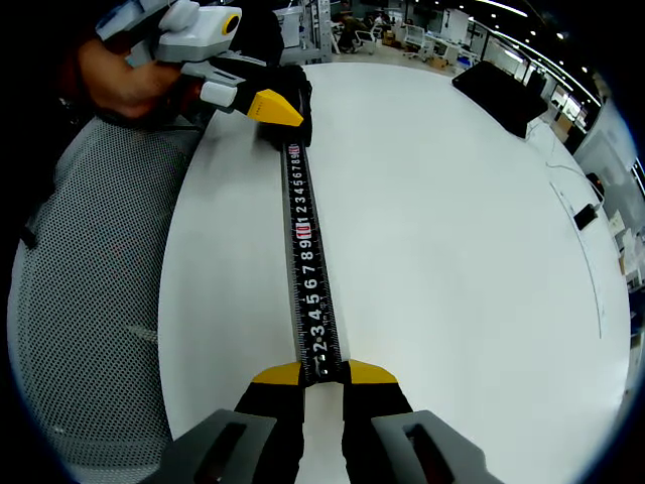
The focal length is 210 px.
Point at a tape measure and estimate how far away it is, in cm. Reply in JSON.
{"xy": [314, 320], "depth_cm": 11.7}
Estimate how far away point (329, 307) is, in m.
0.121
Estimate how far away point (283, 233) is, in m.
0.165
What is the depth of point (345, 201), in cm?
17.5
